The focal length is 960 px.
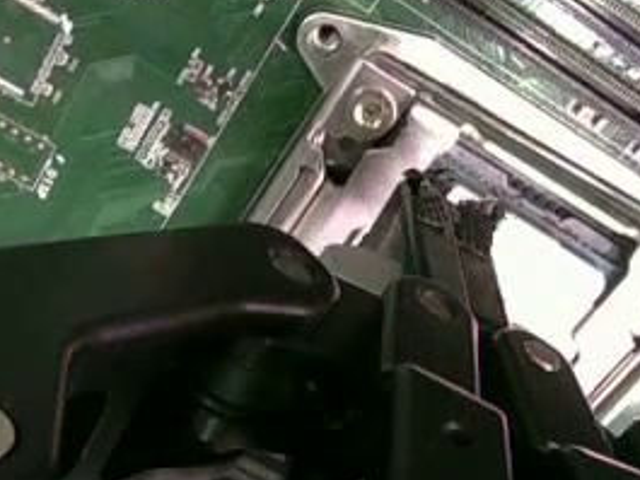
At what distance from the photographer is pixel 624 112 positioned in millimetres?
162

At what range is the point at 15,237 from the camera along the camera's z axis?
0.18m

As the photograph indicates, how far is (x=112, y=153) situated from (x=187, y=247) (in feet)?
0.23

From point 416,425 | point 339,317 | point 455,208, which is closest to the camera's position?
point 416,425

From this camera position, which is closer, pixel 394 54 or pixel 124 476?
pixel 124 476

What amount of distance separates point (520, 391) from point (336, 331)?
0.078 feet

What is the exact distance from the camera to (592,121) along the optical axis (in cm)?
16.5

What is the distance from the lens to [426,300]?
4.87 inches

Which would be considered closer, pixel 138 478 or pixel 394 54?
pixel 138 478

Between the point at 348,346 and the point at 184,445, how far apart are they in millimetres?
23

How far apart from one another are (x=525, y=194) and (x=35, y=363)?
109 mm

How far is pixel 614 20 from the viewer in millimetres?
156

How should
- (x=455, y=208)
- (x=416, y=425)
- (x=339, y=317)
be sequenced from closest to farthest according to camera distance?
1. (x=416, y=425)
2. (x=339, y=317)
3. (x=455, y=208)

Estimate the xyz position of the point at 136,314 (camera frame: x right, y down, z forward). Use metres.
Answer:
(-0.018, 0.007, 0.095)

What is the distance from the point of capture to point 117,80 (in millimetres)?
169

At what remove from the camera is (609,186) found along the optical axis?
0.17 m

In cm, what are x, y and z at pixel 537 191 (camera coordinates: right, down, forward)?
(3.9, -0.9, 17.2)

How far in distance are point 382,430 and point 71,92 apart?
0.334 feet

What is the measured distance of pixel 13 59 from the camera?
168 millimetres

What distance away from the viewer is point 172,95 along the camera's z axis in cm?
16.9

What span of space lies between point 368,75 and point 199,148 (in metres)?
0.03

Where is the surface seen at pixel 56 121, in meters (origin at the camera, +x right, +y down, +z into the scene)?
(-0.046, -0.021, 0.173)

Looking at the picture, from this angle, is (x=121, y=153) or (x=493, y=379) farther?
(x=121, y=153)
